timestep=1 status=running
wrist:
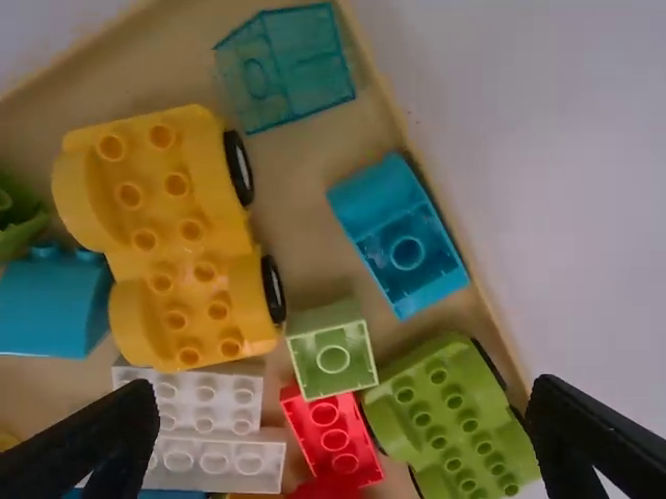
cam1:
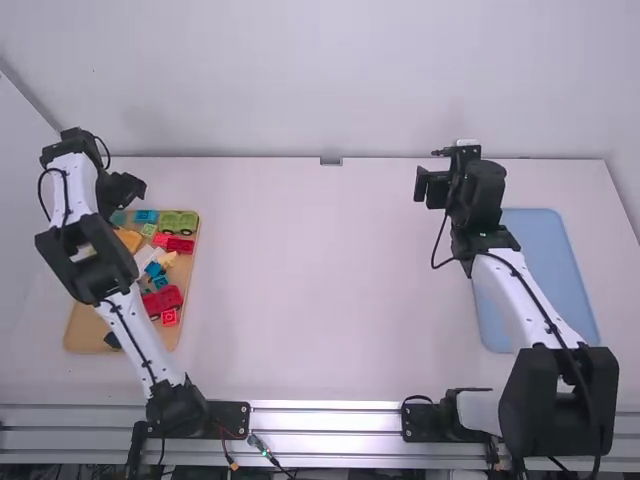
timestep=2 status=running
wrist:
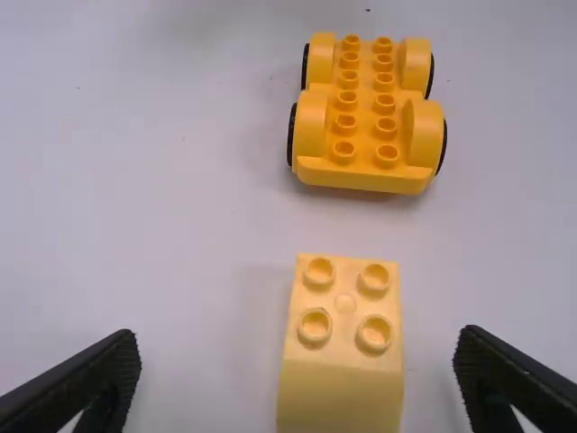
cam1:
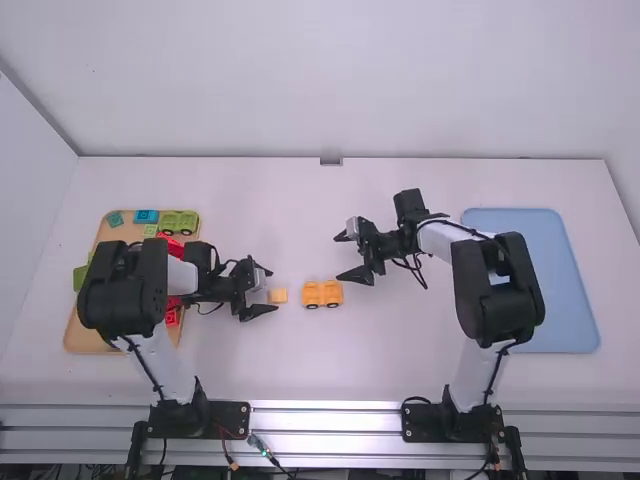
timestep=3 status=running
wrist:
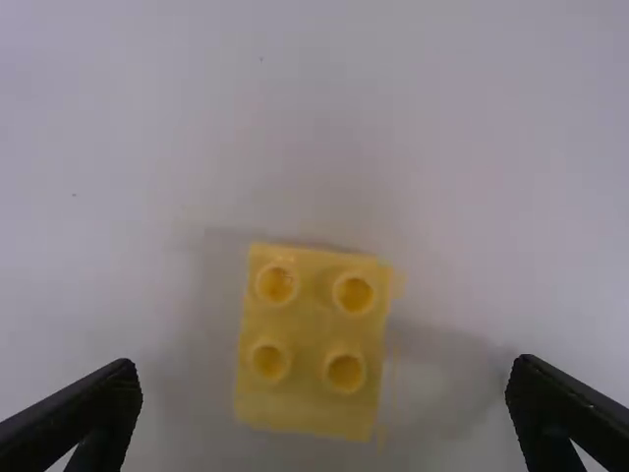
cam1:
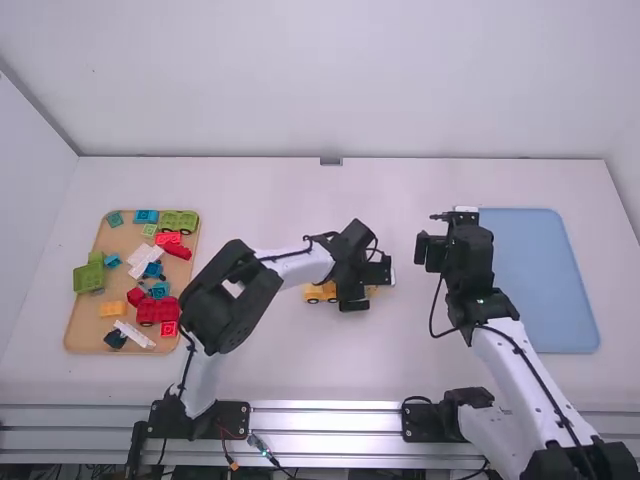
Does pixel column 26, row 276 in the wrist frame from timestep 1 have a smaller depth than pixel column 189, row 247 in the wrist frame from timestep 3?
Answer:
No
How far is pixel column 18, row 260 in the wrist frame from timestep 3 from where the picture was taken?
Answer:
Roughly 107mm
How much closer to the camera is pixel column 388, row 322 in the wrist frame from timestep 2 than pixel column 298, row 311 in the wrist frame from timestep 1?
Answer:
84mm
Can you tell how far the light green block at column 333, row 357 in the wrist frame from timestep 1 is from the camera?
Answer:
Roughly 169mm
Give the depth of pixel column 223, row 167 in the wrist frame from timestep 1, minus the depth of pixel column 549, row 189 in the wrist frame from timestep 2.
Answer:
-23mm
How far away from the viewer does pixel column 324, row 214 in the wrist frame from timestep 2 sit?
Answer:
Roughly 146mm
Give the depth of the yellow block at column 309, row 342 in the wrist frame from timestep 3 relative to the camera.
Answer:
Roughly 87mm
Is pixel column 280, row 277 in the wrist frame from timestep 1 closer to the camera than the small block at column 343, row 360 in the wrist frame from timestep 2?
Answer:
No
